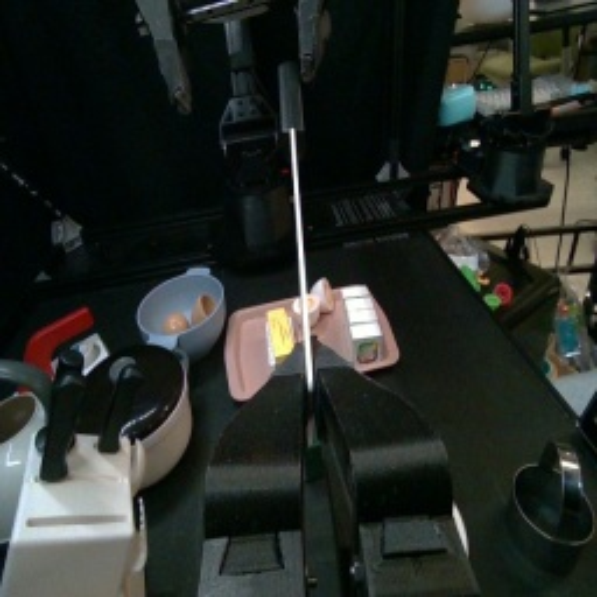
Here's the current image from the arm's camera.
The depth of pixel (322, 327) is 0.503 metres.
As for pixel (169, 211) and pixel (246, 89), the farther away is pixel (169, 211).
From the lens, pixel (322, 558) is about 0.295 metres away.
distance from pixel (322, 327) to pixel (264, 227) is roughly 0.195 metres
